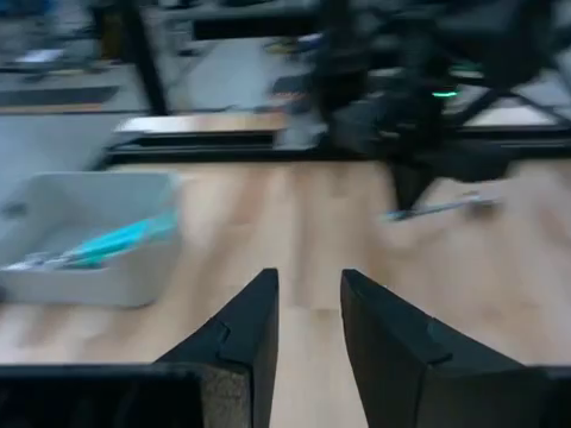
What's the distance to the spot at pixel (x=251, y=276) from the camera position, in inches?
16.2 inches.
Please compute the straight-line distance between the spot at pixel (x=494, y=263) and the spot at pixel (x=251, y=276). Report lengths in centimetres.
25.5 centimetres.
